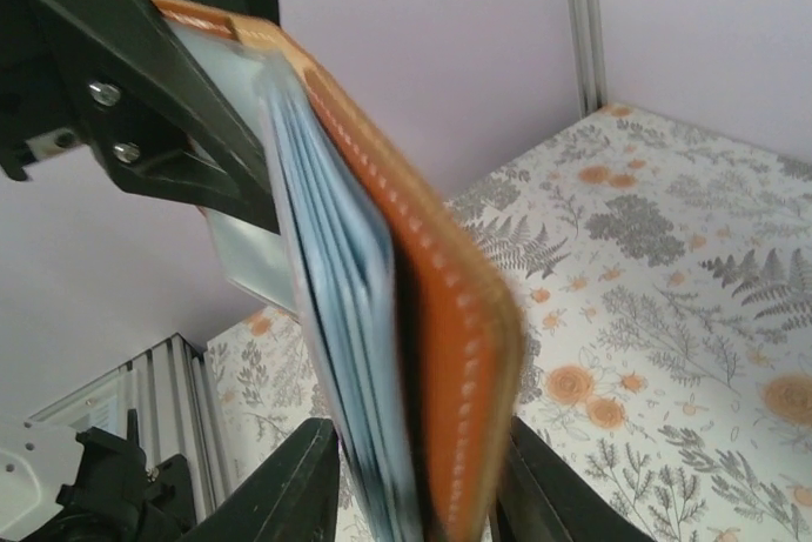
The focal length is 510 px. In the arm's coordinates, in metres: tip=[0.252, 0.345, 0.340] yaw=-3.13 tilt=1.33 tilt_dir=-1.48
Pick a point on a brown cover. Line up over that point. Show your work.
Brown cover: at (460, 315)
Going straight down, the gripper lands at: (418, 443)
Error right in the picture ≈ 0.018 m
Error up in the picture ≈ -0.012 m, ignoring height (the point only appears above the landing spot because of the viewpoint)
Picture right, in the arm's axes = (cos(yaw), sin(yaw)) = (cos(-3.13), sin(-3.13)) = (-1.000, -0.012)
Picture up, in the arm's axes = (-sin(yaw), cos(yaw)) = (0.012, -1.000)
Move = error right × picture right + error up × picture up = 0.018 × (-1.000, -0.012) + (-0.012) × (0.012, -1.000) = (-0.018, 0.012) m
Target = tip + move = (0.252, 0.345) + (-0.018, 0.012) = (0.234, 0.357) m
Length of the move = √((-0.018)² + 0.012²) = 0.022 m
Lined up to begin with (within 0.02 m)? 0.022 ≥ 0.02, so no
